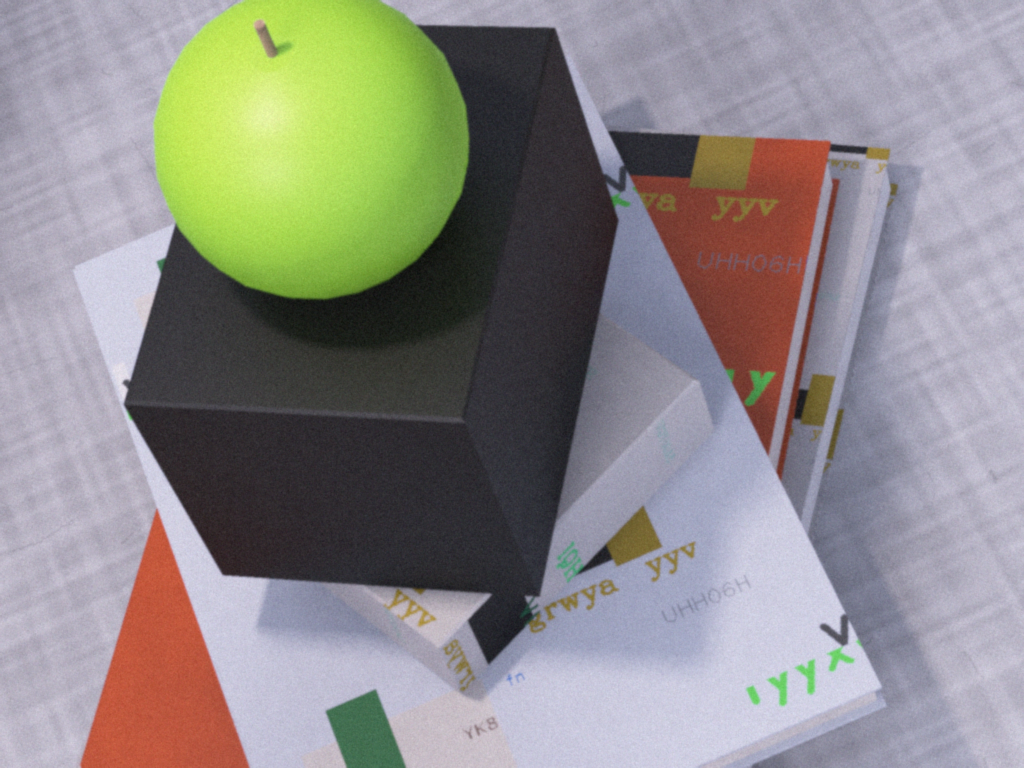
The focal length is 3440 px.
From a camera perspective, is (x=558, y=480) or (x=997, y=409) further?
(x=997, y=409)

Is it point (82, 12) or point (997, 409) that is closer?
point (997, 409)

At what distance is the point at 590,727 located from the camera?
31.98 inches

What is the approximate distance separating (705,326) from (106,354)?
15.8 centimetres

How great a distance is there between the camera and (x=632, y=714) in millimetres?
812

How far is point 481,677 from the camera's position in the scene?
32.52 inches

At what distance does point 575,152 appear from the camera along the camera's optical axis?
32.13 inches

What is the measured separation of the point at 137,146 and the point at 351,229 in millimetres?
287

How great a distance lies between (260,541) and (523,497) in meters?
0.066

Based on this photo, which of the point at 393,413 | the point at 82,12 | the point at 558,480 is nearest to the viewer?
the point at 393,413

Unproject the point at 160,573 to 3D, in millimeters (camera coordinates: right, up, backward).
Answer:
(-89, -48, -874)

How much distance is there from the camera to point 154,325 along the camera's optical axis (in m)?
0.772

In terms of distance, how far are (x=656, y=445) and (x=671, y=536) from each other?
0.023 meters

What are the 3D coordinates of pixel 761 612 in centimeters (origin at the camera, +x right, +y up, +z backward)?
(5.9, -5.4, -81.9)

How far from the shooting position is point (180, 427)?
2.516ft

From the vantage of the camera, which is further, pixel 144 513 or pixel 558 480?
pixel 144 513

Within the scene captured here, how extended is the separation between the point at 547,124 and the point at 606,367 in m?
0.073

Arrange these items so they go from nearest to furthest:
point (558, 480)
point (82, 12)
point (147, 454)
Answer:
point (558, 480), point (147, 454), point (82, 12)

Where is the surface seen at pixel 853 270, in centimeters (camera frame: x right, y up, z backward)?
(8.9, 3.0, -90.0)

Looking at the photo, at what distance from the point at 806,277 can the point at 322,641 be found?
6.32 inches

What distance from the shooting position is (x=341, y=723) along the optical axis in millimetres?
827

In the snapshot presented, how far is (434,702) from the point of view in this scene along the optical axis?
0.825 metres

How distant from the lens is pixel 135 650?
0.863 meters
